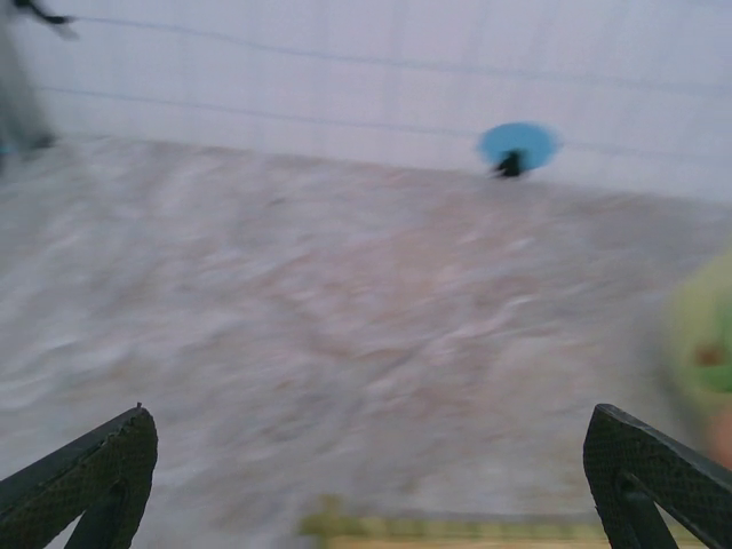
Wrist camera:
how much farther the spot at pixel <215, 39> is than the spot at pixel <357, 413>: 0.17 meters
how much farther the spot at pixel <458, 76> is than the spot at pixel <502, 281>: 0.08 meters
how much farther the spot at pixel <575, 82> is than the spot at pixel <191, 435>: 0.21 meters
